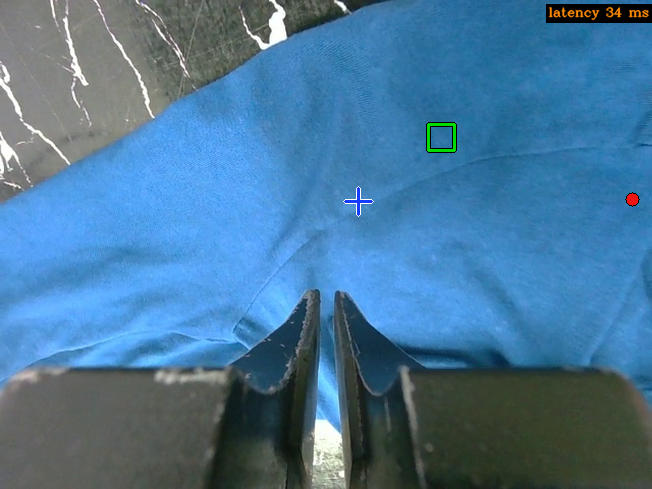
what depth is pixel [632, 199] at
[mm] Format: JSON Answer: {"answer_mm": 135}
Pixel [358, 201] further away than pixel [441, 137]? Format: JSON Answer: {"answer": true}
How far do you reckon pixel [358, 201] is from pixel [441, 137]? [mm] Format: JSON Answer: {"answer_mm": 44}
